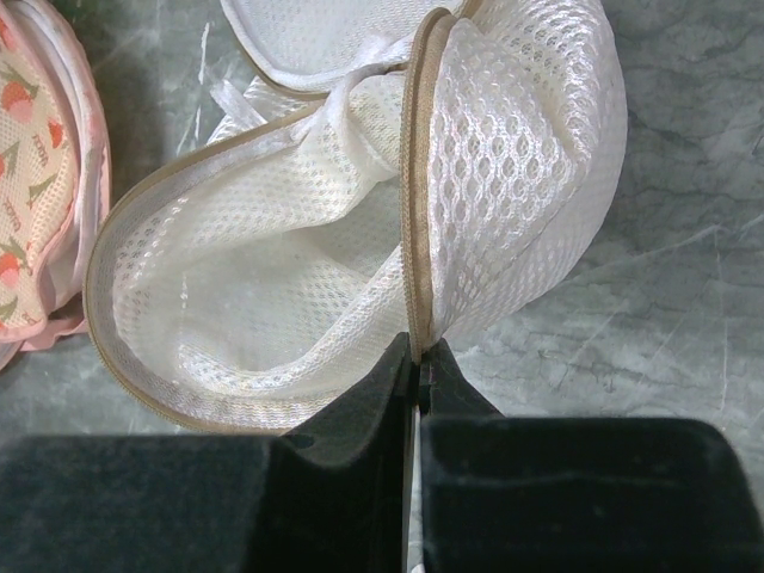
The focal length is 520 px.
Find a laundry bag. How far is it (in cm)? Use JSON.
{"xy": [442, 233], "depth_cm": 11.8}
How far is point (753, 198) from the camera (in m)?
0.181
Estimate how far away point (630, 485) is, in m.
0.032
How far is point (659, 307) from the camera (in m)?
0.197
